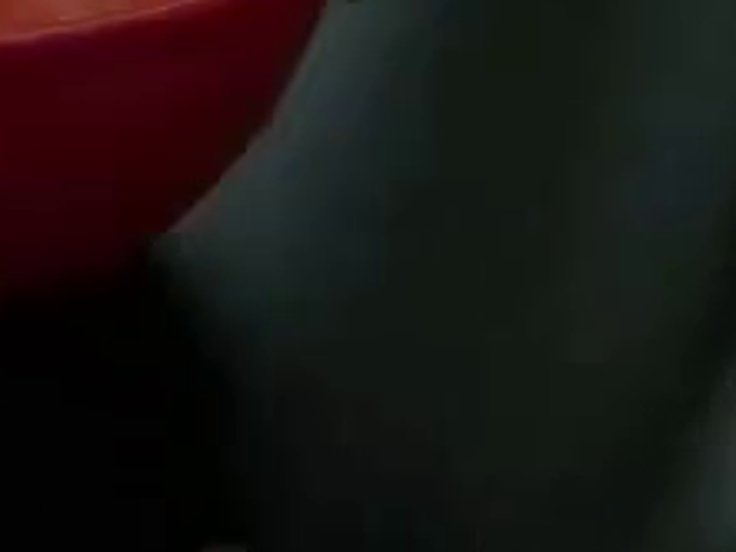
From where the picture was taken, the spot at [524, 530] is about 245 millimetres away.
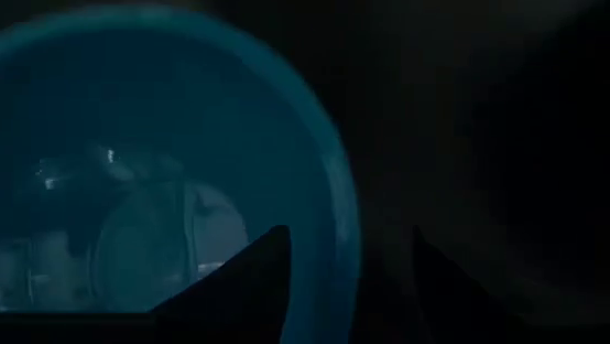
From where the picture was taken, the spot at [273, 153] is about 121 millimetres away.
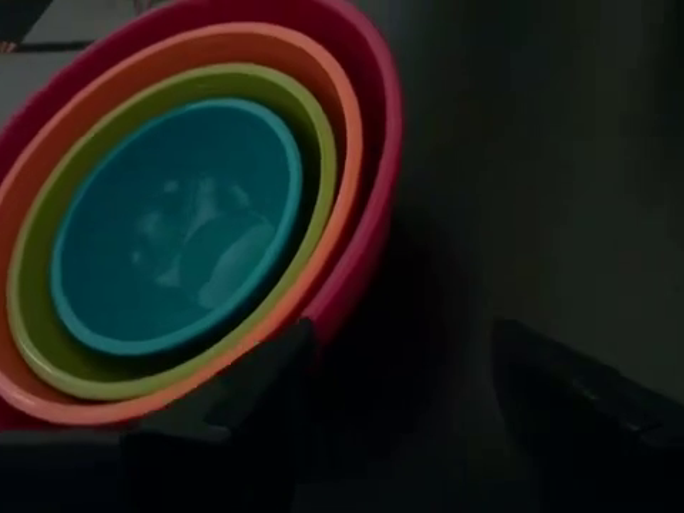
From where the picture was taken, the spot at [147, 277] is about 275 millimetres away.
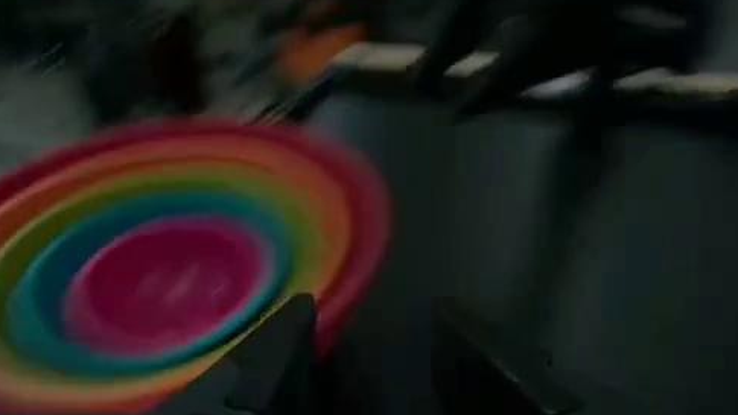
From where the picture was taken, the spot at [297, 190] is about 329 millimetres away.
